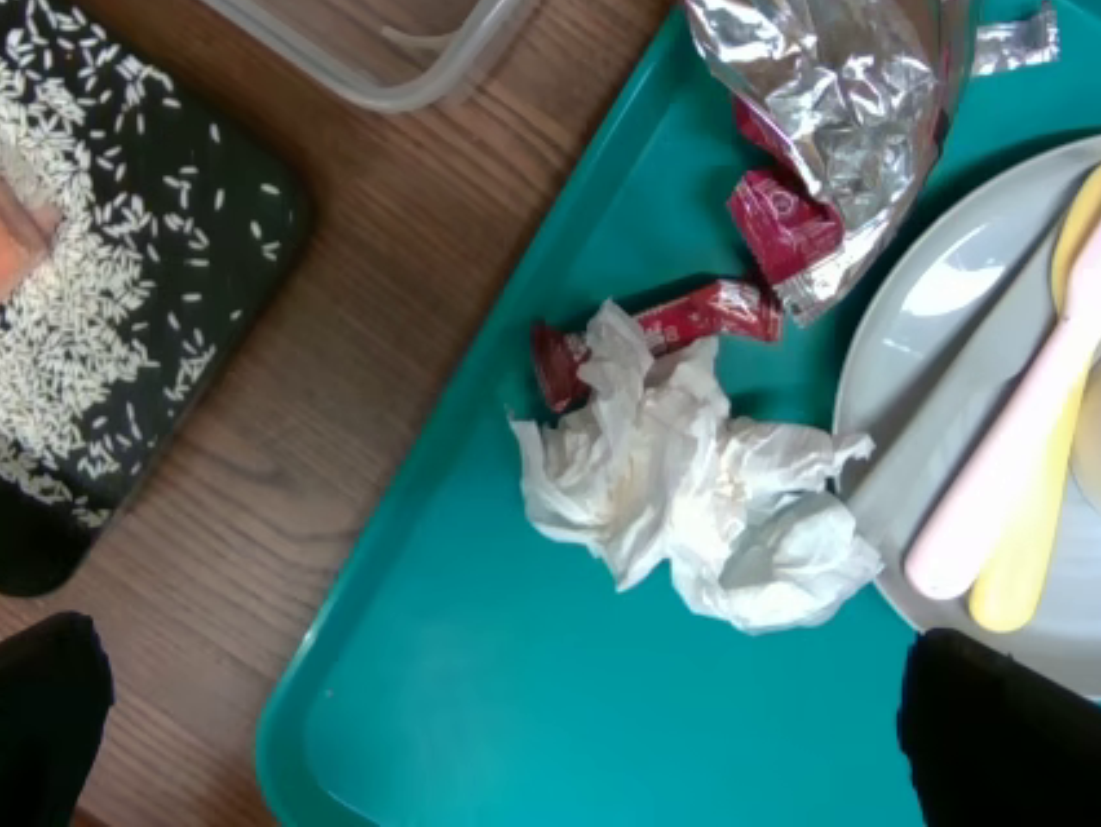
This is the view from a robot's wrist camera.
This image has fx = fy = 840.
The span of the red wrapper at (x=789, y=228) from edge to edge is 0.9 inches.
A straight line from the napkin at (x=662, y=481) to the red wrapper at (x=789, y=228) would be 3.3 inches long.
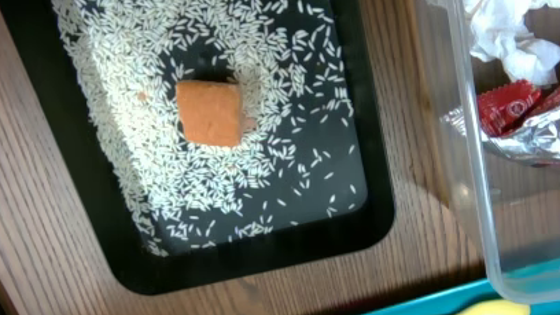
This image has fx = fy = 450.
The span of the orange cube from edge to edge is 1.5 inches.
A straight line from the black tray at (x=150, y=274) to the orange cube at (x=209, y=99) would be 5.1 inches long.
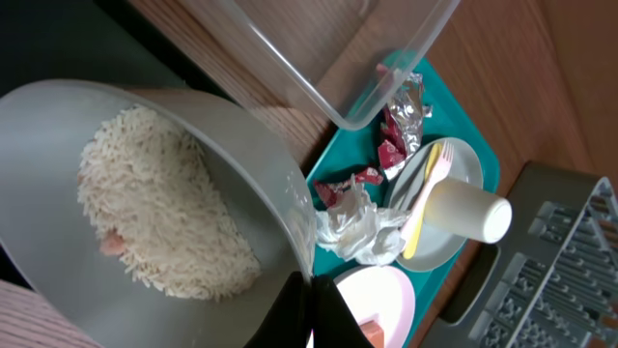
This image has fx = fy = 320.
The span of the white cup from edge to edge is 2.5 inches.
